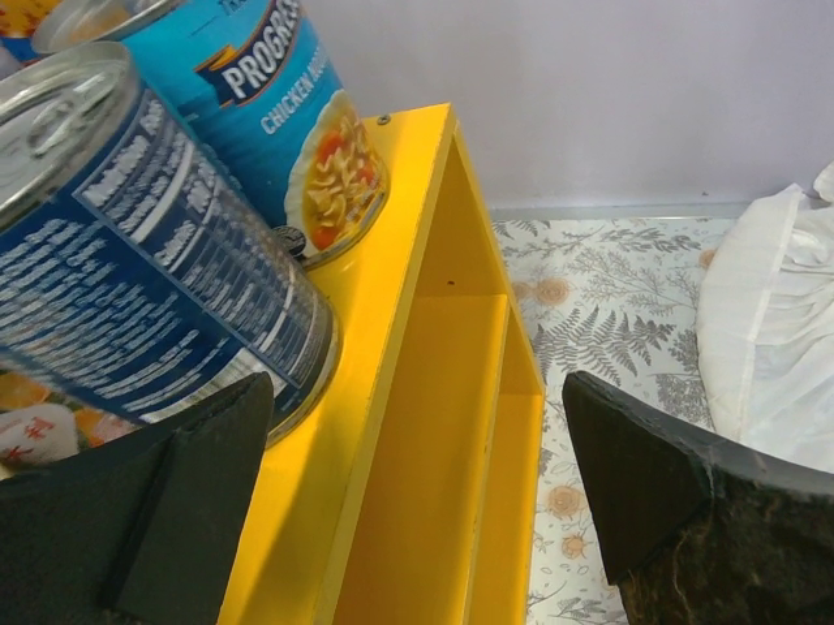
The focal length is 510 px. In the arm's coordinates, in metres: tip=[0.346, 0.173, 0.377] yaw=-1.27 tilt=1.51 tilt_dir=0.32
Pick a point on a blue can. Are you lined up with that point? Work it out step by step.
Blue can: pixel (149, 289)
Going straight down, the gripper lands at: (568, 585)
Error right in the picture ≈ -0.050 m
Error up in the picture ≈ 0.005 m
Picture right, in the arm's axes = (cos(yaw), sin(yaw)) = (cos(-1.27), sin(-1.27)) = (0.296, -0.955)
Picture up, in the arm's axes = (-sin(yaw), cos(yaw)) = (0.955, 0.296)
Move = error right × picture right + error up × picture up = -0.050 × (0.296, -0.955) + 0.005 × (0.955, 0.296) = (-0.010, 0.049) m
New position = tip + move = (0.346, 0.173) + (-0.010, 0.049) = (0.336, 0.222) m
Length of the move = √((-0.010)² + 0.049²) = 0.050 m
Lined up (within 0.02 m)? 0.050 ≥ 0.02, so no
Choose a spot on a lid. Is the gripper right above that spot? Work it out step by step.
Lid: pixel (59, 103)
Going straight down, the gripper lands at: (568, 585)
Error right in the picture ≈ -0.069 m
Error up in the picture ≈ 0.050 m
Picture right, in the arm's axes = (cos(yaw), sin(yaw)) = (cos(-1.27), sin(-1.27)) = (0.296, -0.955)
Picture up, in the arm's axes = (-sin(yaw), cos(yaw)) = (0.955, 0.296)
Move = error right × picture right + error up × picture up = -0.069 × (0.296, -0.955) + 0.050 × (0.955, 0.296) = (0.027, 0.081) m
New position = tip + move = (0.346, 0.173) + (0.027, 0.081) = (0.373, 0.254) m
Length of the move = √(0.027² + 0.081²) = 0.085 m
Lined up (within 0.02 m)? 0.085 ≥ 0.02, so no
